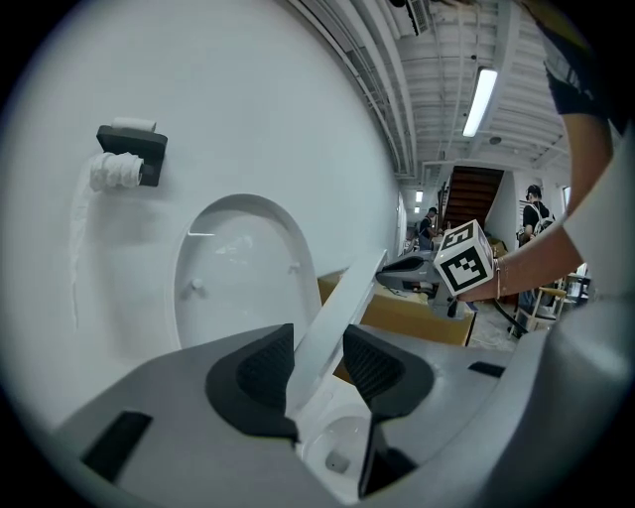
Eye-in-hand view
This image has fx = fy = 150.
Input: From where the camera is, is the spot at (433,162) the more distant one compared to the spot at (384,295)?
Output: yes
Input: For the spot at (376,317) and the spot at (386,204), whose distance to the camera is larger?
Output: the spot at (386,204)
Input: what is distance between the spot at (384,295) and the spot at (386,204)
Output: 2144 millimeters
